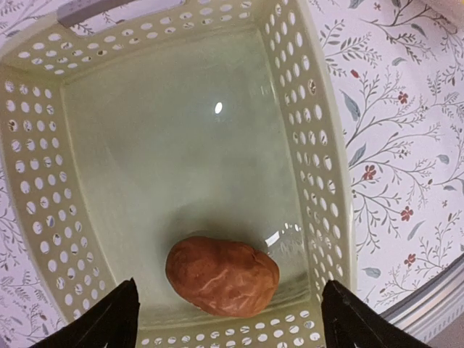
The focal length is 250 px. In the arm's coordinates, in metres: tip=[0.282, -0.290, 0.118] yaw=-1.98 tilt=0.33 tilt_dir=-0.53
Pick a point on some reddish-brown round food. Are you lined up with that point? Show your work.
Reddish-brown round food: pixel (228, 278)
Where the gripper would land: (225, 216)
Gap right in the picture ≈ 0.001 m
Gap up in the picture ≈ -0.032 m
Picture right, in the arm's axes = (cos(yaw), sin(yaw)) = (cos(-1.98), sin(-1.98)) = (-0.398, -0.917)
Picture up, in the arm's axes = (-sin(yaw), cos(yaw)) = (0.917, -0.398)
Move = gap right × picture right + gap up × picture up = 0.001 × (-0.398, -0.917) + (-0.032) × (0.917, -0.398) = (-0.030, 0.012) m
Target = tip + move = (0.282, -0.290) + (-0.030, 0.012) = (0.252, -0.278) m
Distance to move = √((-0.030)² + 0.012²) = 0.032 m
Lined up (within 0.02 m)? 0.032 ≥ 0.02, so no
